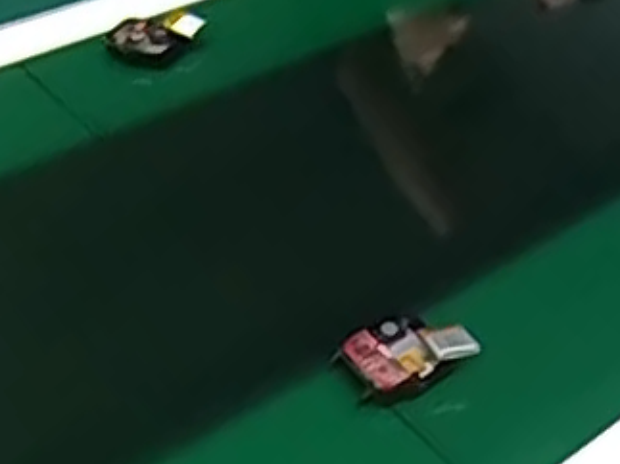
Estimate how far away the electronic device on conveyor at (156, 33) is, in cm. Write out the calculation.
Endpoints: (105, 41), (207, 23)
Physical size: about 6.6 cm
Apparent size = sqrt((207 - 105)^2 + (41 - 23)^2) = 104 px
Focal length: about 1070 px
Distance = focal length * physical size / apparent size = 1070 * 6.6 / 104 = 67.9 cm
